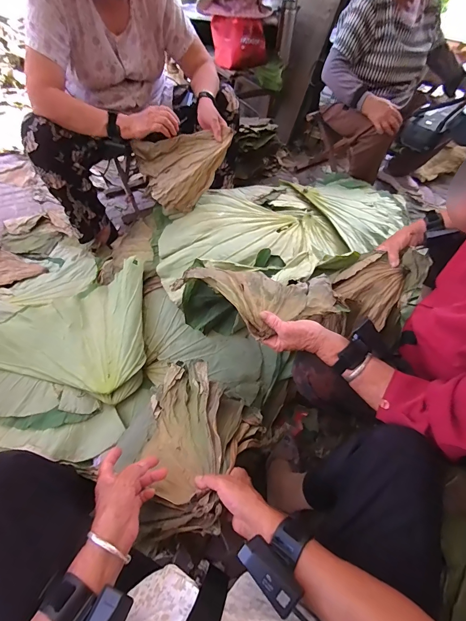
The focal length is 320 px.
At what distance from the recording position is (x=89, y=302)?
0.995 meters

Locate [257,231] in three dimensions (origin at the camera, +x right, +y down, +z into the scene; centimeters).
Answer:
(7.2, -23.0, 93.6)

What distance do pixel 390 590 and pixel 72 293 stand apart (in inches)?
41.64

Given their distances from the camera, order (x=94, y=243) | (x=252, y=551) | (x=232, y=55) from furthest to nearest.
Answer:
(x=232, y=55) > (x=94, y=243) > (x=252, y=551)

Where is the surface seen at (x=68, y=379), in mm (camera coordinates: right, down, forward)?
(-442, 186, 864)

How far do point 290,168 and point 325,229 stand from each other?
2.860ft

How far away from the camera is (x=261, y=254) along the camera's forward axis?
0.875 meters

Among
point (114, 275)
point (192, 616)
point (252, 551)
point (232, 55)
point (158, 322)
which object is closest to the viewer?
point (192, 616)

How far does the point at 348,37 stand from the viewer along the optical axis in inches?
47.69

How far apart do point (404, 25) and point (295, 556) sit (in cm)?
169.1

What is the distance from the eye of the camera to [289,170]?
175.1cm

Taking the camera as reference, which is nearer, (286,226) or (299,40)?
(286,226)

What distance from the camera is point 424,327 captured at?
58.7 cm

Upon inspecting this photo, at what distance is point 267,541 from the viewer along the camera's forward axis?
0.383 meters

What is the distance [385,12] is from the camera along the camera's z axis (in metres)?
1.145

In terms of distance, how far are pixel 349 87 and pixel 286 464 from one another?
129.5 cm

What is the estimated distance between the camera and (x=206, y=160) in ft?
3.018

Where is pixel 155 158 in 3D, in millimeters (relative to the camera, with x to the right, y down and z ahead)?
(-234, -458, 967)

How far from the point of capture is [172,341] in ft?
2.929

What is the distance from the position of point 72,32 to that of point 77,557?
45.65 inches

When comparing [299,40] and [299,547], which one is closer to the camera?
[299,547]

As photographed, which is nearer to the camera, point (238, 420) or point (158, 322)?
point (238, 420)

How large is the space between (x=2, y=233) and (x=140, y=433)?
111.7 cm
